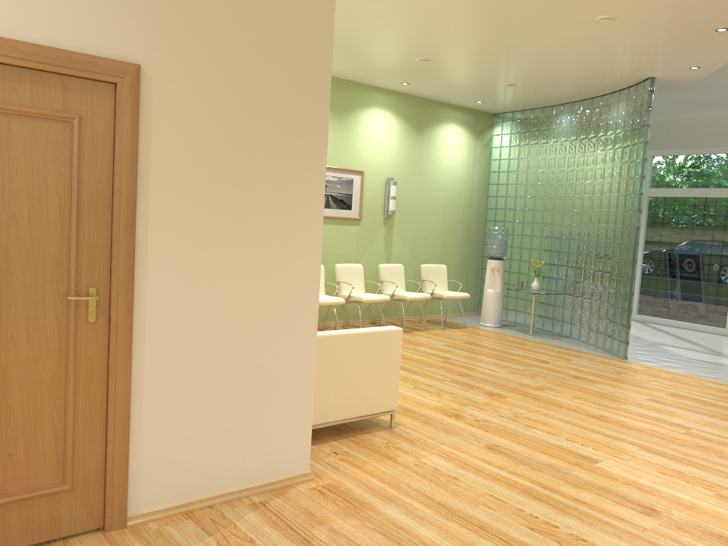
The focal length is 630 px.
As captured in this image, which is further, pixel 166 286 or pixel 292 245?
pixel 292 245

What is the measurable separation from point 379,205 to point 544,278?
2.73m

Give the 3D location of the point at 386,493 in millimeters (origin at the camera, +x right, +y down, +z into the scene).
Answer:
(124, 1222, 3491)

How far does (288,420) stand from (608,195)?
20.6 feet

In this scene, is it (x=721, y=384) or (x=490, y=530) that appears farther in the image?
(x=721, y=384)

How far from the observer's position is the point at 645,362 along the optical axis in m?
7.53

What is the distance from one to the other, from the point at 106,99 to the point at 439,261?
7.60 m

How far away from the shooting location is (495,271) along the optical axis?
9.48m

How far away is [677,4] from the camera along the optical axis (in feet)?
16.4

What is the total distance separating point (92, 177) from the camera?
272 centimetres

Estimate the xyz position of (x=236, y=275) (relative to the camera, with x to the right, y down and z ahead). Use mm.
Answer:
(-645, 13, 3187)

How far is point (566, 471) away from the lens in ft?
13.0

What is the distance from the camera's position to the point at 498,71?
24.6 feet

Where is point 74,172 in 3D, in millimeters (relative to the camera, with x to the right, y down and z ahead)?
(-1224, -425, 2664)

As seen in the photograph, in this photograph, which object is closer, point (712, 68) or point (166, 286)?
point (166, 286)

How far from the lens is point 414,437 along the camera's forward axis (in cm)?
443

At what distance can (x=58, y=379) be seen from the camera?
272 centimetres

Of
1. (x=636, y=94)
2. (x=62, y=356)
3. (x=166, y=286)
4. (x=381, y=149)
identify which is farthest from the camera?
(x=381, y=149)

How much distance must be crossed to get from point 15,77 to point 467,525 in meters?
2.88

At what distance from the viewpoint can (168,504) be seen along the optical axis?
3.09m

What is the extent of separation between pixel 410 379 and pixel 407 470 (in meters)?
2.23

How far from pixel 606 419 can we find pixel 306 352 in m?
2.93

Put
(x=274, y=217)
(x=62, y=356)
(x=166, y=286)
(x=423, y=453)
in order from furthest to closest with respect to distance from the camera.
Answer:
(x=423, y=453), (x=274, y=217), (x=166, y=286), (x=62, y=356)
